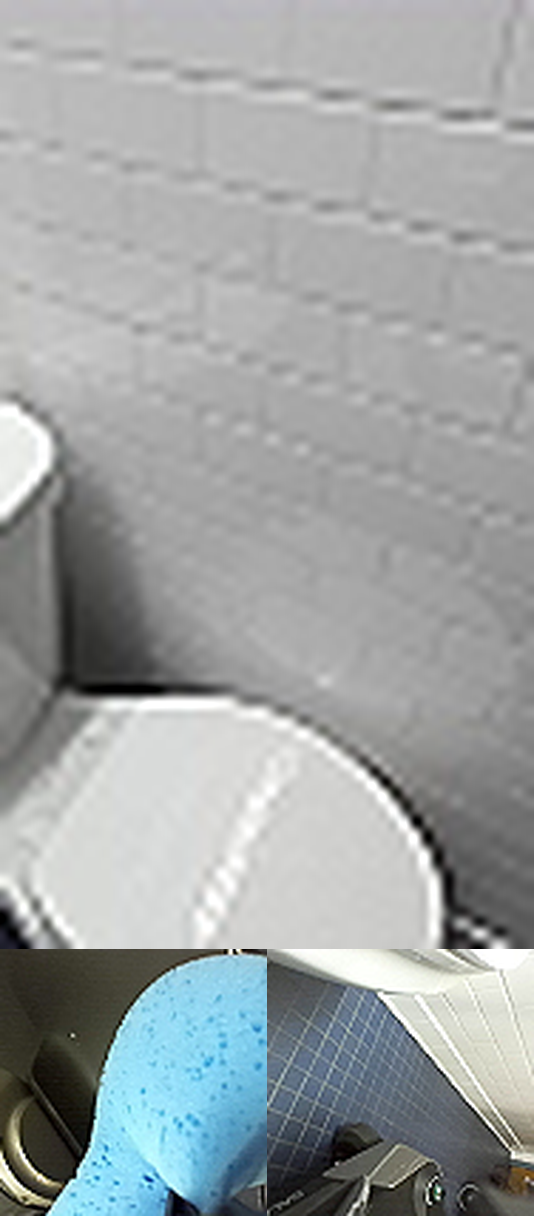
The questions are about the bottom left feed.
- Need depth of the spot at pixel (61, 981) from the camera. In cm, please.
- 27.5 cm
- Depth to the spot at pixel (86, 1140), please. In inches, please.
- 10.2 in
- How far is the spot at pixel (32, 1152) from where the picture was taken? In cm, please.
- 23.6 cm
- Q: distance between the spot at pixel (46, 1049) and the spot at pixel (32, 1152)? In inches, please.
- 4.5 in
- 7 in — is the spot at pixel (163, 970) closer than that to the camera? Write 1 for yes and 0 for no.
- 0
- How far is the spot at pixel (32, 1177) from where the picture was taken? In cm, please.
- 22.6 cm
